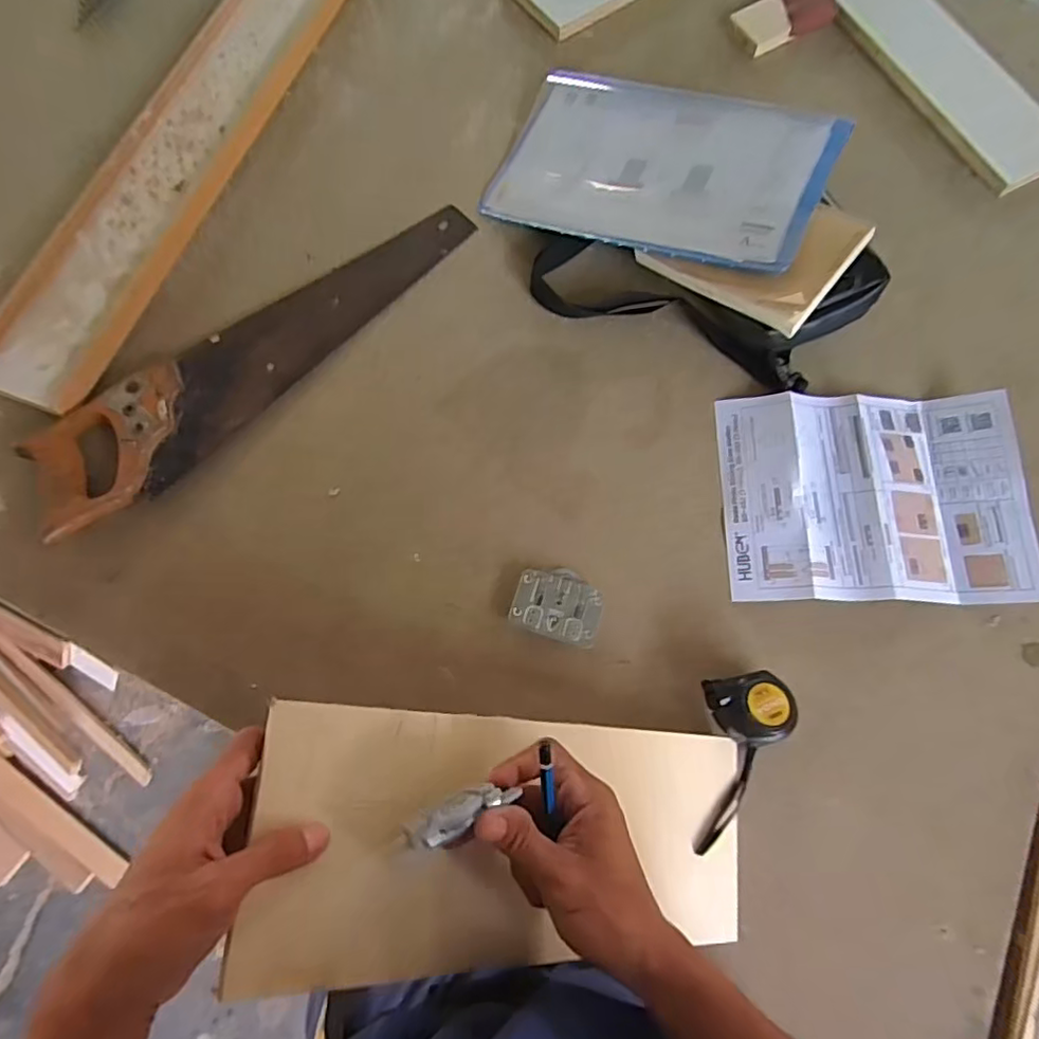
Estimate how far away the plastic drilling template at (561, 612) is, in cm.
58.6
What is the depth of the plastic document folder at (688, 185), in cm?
70.1
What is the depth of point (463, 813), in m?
0.34
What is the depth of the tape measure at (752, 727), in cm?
52.7
